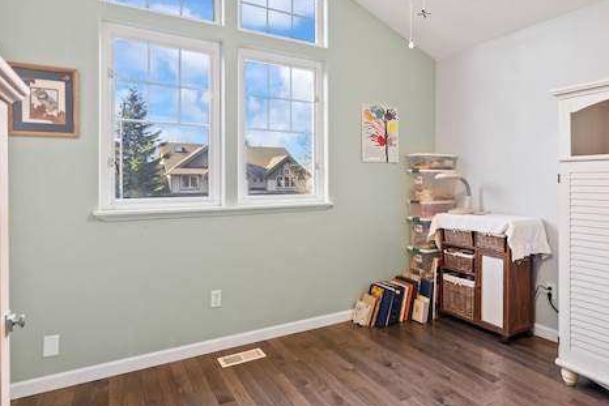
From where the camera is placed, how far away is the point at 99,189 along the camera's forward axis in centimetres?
263

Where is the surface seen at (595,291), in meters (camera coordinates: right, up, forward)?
(1.67, -0.51, 2.14)

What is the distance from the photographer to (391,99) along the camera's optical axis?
11.8ft

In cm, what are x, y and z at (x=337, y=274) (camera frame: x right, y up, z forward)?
(30, -61, 343)

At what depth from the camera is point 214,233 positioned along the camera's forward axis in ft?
9.68

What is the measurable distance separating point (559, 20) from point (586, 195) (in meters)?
1.46

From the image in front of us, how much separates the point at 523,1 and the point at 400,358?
8.89 ft

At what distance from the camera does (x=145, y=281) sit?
2.77 m

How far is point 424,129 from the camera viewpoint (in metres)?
3.78

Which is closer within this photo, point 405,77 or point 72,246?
point 72,246

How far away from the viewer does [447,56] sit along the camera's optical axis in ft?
12.0

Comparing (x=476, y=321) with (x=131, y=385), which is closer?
(x=131, y=385)

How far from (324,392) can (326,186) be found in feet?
5.22

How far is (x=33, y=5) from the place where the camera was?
94.8 inches

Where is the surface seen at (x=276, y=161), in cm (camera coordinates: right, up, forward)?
(-21, 34, 325)

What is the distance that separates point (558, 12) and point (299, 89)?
6.73 ft

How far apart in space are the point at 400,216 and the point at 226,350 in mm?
1866

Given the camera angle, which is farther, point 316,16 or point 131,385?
point 316,16

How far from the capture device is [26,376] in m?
2.53

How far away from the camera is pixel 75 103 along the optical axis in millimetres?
2522

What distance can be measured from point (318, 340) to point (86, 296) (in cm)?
159
